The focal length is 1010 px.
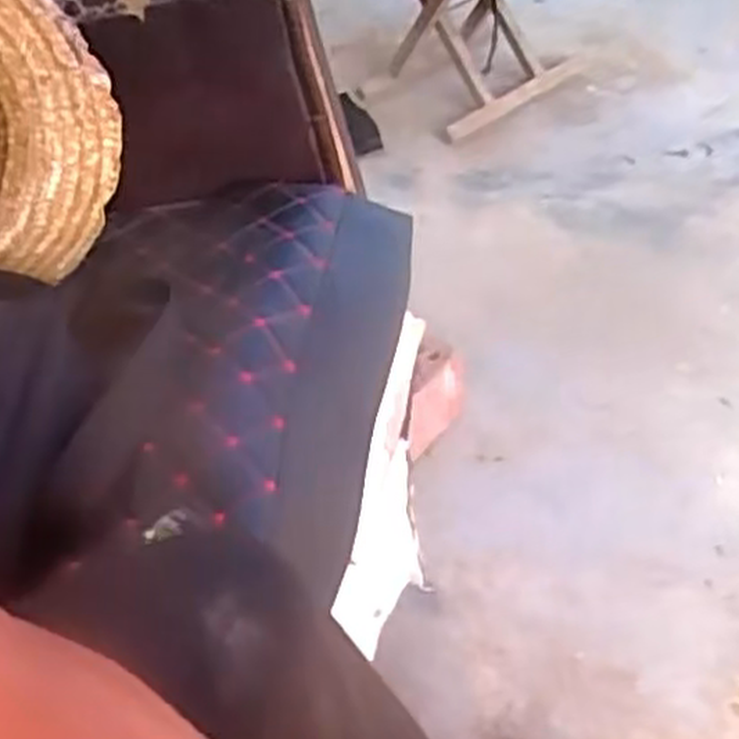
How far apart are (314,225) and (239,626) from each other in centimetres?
53.6

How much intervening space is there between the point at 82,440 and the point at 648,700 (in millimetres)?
538

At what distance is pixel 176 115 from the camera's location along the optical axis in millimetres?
957

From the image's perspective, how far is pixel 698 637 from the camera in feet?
3.042

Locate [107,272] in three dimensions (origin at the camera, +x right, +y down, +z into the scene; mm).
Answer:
(-238, -88, 923)

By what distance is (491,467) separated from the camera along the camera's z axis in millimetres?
1123

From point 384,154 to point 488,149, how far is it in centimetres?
16.8

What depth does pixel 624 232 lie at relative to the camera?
136.8cm

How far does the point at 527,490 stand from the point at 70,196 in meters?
0.558

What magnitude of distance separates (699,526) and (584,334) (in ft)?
1.023

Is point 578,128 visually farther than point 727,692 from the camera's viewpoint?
Yes

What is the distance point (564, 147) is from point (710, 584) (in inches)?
31.51

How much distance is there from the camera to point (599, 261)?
1.334 metres

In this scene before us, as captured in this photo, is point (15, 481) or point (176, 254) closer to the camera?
point (15, 481)

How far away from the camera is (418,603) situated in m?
0.993

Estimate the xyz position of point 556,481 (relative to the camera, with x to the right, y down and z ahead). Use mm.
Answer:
(201, 121, 1091)

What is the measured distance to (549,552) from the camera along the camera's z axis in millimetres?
1012

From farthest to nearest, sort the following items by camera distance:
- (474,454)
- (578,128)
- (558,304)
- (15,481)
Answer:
(578,128) → (558,304) → (474,454) → (15,481)

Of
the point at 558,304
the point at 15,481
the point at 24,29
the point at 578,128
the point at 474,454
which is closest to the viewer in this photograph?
the point at 15,481

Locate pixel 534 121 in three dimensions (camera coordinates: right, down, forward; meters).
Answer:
(0.268, -0.404, 1.630)

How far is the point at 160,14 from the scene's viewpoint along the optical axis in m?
0.897

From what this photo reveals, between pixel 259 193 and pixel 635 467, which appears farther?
pixel 635 467

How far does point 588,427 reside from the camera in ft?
3.718
